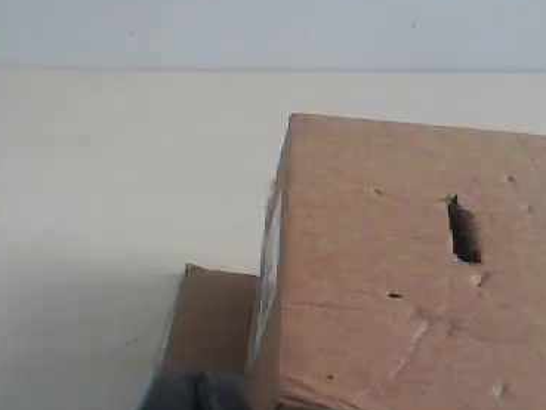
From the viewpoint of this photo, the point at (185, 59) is 0.67 metres away.
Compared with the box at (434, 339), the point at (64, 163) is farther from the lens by 0.29 metres.
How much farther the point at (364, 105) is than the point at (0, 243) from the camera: 0.20 metres.
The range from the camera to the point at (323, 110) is 0.62 metres.
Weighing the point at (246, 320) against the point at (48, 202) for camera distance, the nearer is the point at (246, 320).
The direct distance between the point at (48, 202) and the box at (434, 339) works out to 0.32 metres.
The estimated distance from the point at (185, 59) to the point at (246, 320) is 0.35 metres.
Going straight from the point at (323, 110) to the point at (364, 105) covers 0.04 metres.
